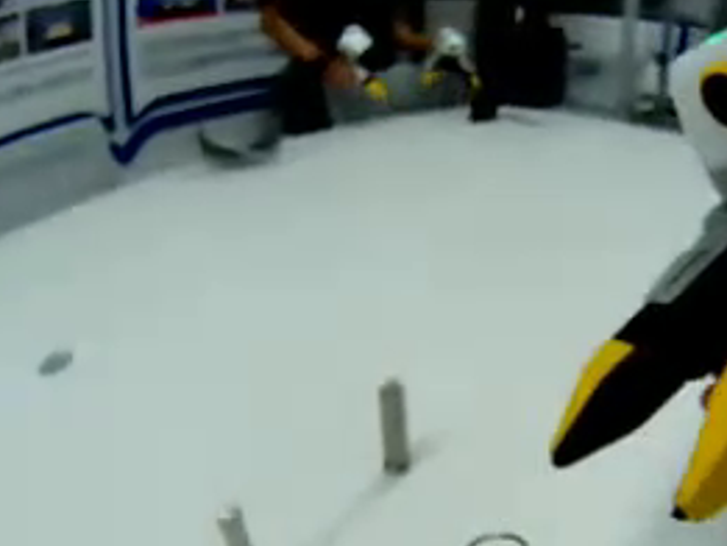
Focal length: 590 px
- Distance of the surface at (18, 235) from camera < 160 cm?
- Yep
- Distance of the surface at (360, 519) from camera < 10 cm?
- Nope
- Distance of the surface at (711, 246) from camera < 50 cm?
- Yep
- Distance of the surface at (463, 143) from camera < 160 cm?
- Yep
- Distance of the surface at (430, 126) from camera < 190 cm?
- Yep
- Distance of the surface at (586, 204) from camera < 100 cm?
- Yep
